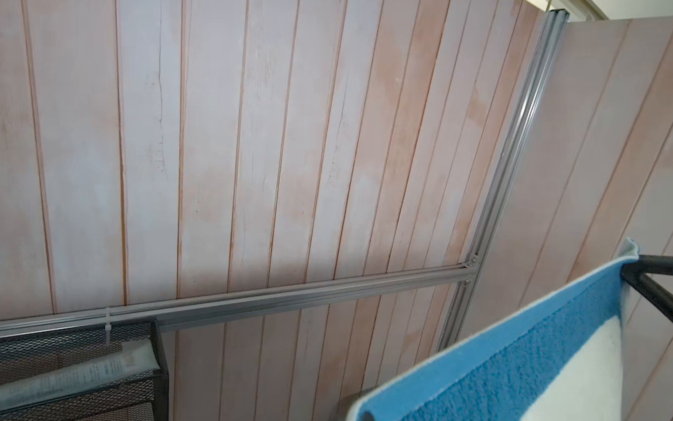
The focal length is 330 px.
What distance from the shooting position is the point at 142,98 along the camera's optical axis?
41.5 centimetres

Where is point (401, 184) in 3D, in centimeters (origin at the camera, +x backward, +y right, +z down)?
(-68.1, 13.3, -4.6)

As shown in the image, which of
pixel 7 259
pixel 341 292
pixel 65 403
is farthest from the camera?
pixel 341 292

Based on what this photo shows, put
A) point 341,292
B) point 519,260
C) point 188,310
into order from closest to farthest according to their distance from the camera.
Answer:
1. point 188,310
2. point 341,292
3. point 519,260

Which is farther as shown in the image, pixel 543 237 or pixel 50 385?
pixel 543 237

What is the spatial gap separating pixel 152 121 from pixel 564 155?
77.8cm

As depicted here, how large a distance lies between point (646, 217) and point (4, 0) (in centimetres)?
94.4

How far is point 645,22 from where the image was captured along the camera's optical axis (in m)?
0.618

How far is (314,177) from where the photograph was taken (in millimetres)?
571

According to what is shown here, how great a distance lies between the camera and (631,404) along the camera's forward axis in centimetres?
59.7

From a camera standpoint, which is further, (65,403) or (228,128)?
(228,128)

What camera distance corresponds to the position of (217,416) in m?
0.599

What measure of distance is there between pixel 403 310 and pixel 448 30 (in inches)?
22.34

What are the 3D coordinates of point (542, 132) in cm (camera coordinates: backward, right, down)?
(-75.8, 47.2, -16.4)

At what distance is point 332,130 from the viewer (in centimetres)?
56.4

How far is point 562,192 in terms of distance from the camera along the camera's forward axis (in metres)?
0.718

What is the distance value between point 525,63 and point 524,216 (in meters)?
0.319

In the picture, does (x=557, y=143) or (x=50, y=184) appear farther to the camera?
(x=557, y=143)

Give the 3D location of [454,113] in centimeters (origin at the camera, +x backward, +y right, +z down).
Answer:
(-69.4, 24.3, -18.3)

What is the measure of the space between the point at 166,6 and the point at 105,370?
1.266 feet

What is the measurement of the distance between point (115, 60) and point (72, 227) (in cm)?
18.8

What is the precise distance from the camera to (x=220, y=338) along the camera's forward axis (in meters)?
0.561

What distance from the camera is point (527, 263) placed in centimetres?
77.0
